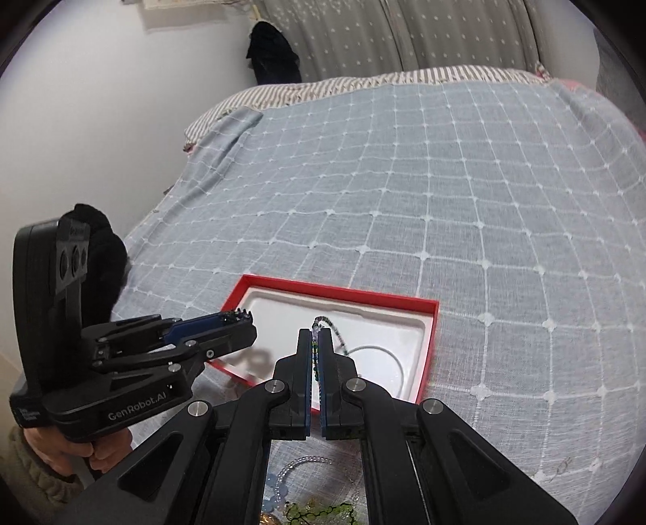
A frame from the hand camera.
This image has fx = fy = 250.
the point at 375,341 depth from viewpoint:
17.4 cm
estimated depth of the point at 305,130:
67.9 cm
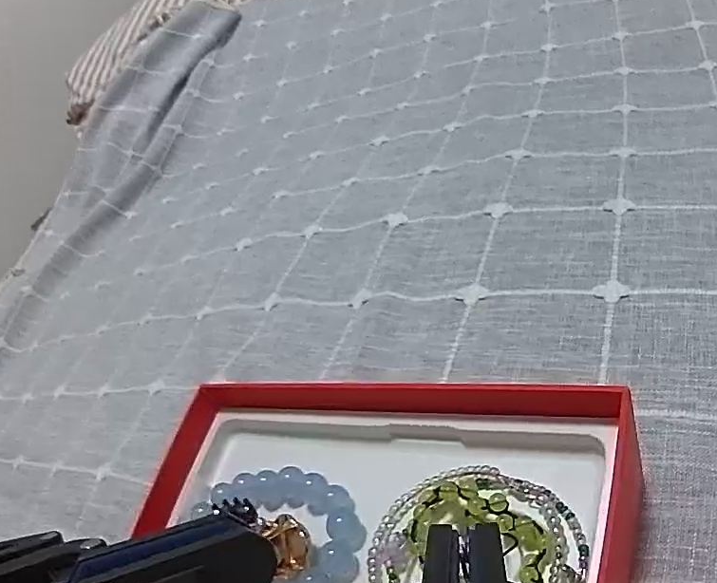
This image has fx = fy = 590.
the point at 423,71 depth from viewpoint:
60.4 cm
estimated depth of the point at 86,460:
36.0 cm
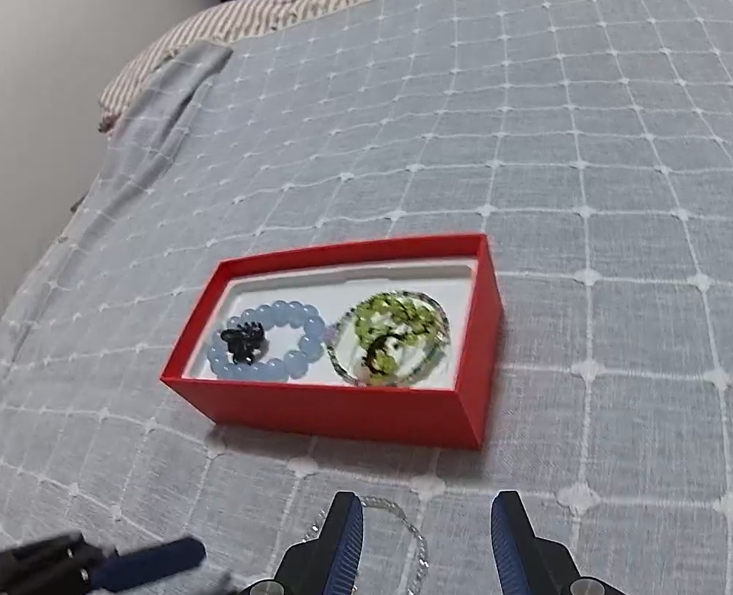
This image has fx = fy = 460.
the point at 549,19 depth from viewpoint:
54.5 cm
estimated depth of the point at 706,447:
15.7 cm
